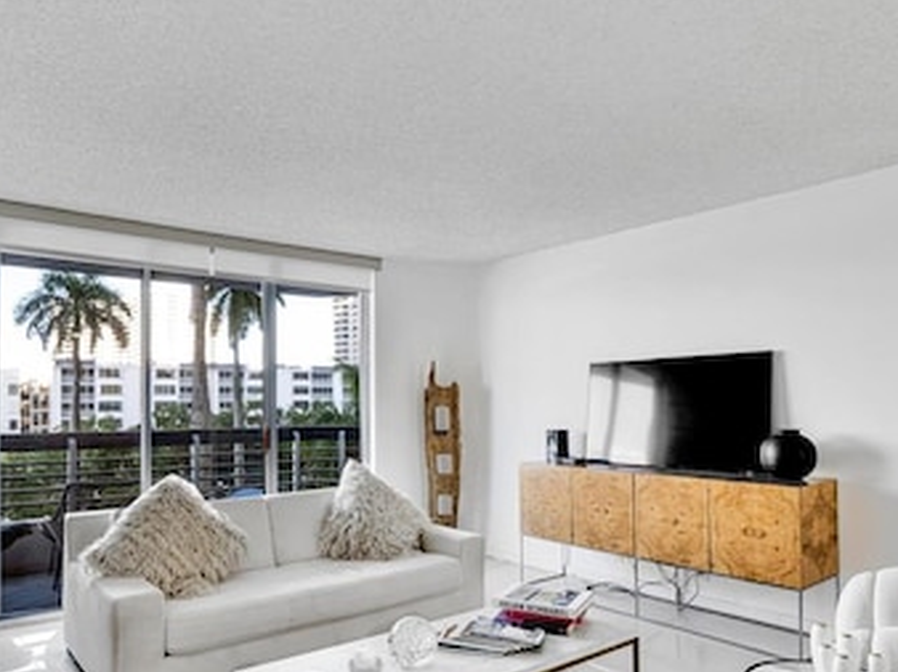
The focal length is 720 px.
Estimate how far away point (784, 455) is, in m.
3.59
